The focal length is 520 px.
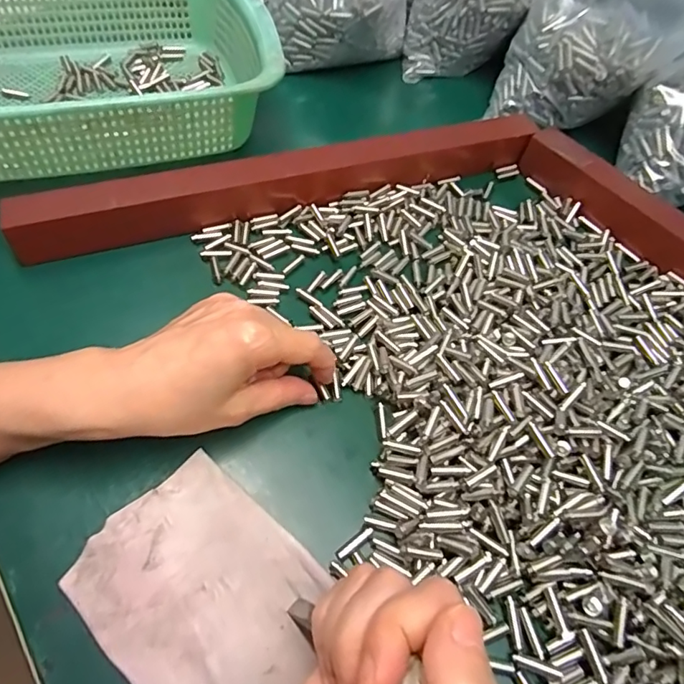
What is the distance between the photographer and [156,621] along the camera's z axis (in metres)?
0.25

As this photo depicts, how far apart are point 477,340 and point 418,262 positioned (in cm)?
7.8

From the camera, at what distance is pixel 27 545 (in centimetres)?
26.1

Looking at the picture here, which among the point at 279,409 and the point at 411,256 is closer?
the point at 279,409

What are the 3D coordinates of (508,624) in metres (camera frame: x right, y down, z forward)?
(0.078, 0.130, 0.265)

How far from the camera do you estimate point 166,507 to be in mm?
271

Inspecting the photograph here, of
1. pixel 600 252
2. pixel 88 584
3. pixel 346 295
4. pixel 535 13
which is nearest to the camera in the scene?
pixel 88 584

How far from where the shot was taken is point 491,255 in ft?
1.22

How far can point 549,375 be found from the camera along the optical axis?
317mm

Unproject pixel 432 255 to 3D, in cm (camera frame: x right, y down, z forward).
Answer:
(6.6, -6.5, 37.6)

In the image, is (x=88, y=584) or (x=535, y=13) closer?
(x=88, y=584)

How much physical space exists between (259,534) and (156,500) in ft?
0.18

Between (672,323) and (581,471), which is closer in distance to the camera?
(581,471)

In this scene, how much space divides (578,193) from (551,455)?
229mm

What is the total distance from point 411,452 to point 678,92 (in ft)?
1.13

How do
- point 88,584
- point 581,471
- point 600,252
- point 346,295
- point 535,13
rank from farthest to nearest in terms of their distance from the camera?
point 535,13 > point 600,252 > point 346,295 > point 581,471 > point 88,584

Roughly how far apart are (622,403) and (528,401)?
59mm

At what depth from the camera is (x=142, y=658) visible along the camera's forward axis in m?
0.24

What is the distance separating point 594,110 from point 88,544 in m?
0.49

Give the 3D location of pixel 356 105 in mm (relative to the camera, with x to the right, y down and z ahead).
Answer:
(15, -248, 516)

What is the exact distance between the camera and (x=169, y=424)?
0.26m

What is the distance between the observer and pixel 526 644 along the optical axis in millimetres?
260

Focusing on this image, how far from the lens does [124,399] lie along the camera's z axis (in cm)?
24.6
